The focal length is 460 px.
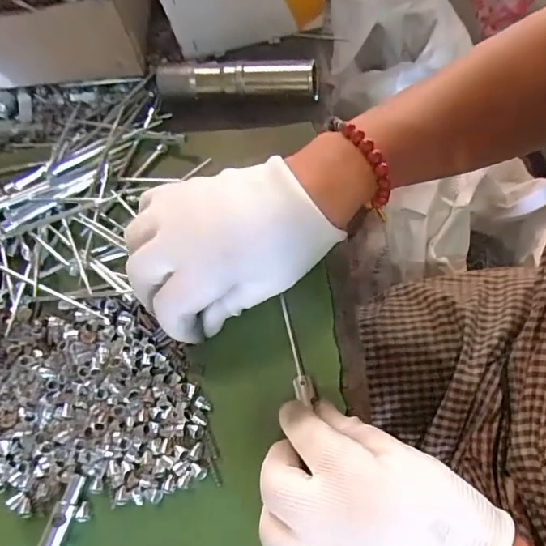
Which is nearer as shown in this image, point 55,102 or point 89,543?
point 89,543

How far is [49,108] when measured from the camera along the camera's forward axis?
0.411m

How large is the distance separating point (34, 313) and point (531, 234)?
0.662 m

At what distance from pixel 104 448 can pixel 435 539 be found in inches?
7.66

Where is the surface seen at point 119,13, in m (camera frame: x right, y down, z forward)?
(-0.105, -0.182, 0.369)

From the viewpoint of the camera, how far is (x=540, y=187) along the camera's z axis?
638 millimetres

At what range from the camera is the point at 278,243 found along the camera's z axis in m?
0.266

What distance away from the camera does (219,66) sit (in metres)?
0.375

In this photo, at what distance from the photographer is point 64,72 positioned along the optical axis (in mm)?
405

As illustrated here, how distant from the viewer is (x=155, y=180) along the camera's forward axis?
0.359 metres

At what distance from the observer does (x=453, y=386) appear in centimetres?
37.3

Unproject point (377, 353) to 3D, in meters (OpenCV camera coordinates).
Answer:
(0.097, 0.075, 0.413)

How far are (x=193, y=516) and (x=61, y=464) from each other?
84mm

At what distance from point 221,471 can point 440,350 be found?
231 millimetres

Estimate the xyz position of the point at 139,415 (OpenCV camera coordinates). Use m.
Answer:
(-0.079, 0.087, 0.289)

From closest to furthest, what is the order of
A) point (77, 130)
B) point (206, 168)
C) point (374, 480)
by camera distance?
point (374, 480)
point (206, 168)
point (77, 130)

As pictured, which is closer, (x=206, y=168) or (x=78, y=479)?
(x=78, y=479)

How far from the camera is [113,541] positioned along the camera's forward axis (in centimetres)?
26.7

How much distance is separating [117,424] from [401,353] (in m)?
0.241

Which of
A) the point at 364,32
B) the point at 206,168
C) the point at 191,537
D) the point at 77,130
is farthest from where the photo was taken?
the point at 364,32

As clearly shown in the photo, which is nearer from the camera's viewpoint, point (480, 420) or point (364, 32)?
point (480, 420)

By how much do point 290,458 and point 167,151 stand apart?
244mm

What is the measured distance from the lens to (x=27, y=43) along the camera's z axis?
38.2 centimetres
